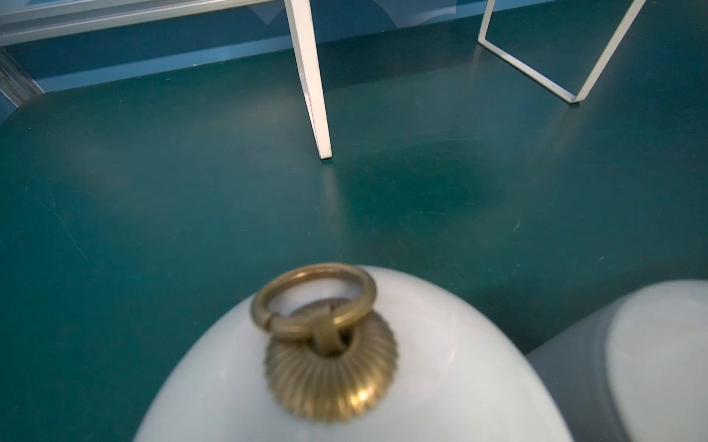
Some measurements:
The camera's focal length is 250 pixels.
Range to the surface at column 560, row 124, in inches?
9.8
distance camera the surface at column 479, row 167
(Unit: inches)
8.7
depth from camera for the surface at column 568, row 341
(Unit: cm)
8.7
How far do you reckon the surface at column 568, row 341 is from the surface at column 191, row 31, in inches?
22.3
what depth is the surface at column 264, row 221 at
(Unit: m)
0.204
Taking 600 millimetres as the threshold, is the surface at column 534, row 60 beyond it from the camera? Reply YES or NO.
NO
